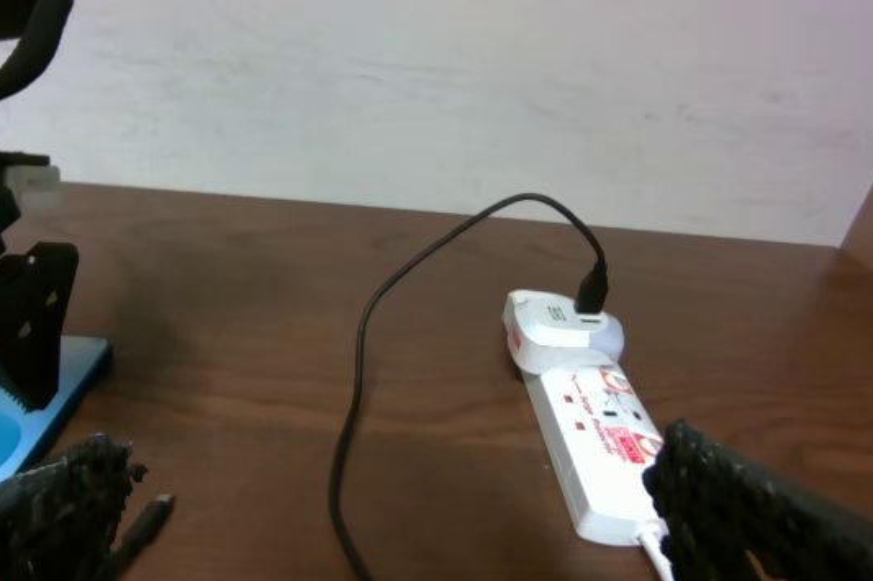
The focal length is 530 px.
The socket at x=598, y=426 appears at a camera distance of three hundred three millimetres.
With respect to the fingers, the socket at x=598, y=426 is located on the right.
